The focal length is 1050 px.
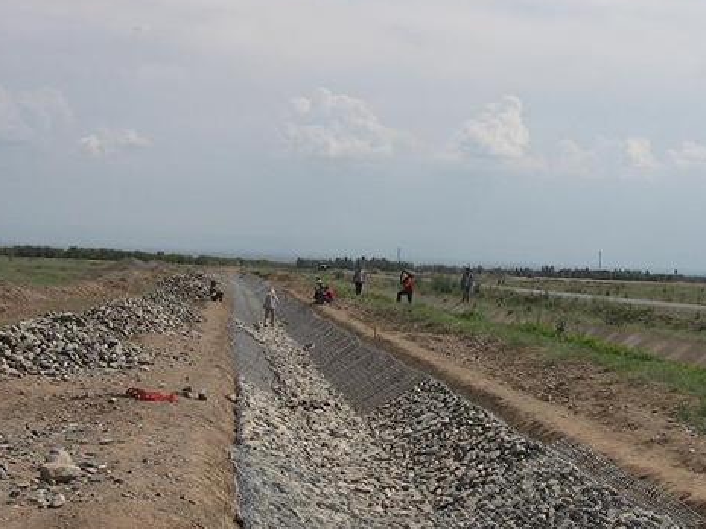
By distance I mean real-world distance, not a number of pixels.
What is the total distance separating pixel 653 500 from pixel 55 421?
35.1 ft

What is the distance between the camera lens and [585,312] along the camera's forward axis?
48.8 m

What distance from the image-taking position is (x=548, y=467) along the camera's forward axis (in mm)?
17038

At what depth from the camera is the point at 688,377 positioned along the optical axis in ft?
76.6

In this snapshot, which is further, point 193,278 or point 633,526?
point 193,278

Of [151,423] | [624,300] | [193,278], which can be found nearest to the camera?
[151,423]

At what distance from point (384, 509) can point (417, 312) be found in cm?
3063

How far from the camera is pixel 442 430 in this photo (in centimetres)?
2288

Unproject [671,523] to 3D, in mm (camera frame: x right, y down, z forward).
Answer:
(3870, 3157, 12645)

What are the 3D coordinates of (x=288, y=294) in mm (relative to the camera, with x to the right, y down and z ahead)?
(-4700, 2176, 78324)

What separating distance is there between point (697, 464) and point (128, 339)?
965 inches

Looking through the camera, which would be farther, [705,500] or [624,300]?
[624,300]

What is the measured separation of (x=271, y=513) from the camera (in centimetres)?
1513

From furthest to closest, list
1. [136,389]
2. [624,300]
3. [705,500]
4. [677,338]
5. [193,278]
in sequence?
[193,278]
[624,300]
[677,338]
[136,389]
[705,500]

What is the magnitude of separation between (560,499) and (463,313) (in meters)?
32.9

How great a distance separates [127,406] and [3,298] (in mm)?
35681

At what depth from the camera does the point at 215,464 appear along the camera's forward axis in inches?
672

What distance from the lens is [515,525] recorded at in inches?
620

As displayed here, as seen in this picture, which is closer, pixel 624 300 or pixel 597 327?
pixel 597 327

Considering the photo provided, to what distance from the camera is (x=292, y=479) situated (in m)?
18.5

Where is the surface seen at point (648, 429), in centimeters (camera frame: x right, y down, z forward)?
(527, 295, 1853)

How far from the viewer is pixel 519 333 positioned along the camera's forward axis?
3723 cm

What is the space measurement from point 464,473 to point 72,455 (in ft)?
23.4
